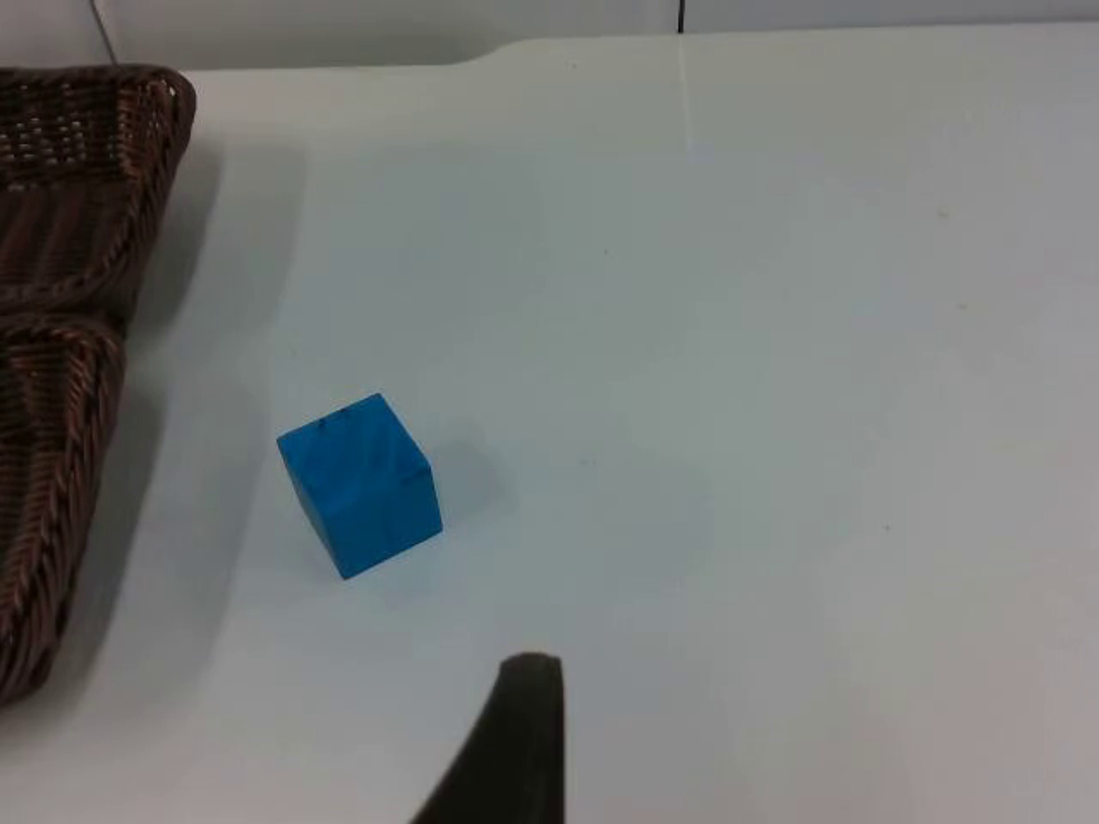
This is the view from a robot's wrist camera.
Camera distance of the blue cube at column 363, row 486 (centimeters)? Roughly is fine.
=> 42
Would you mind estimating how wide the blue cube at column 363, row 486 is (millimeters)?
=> 52
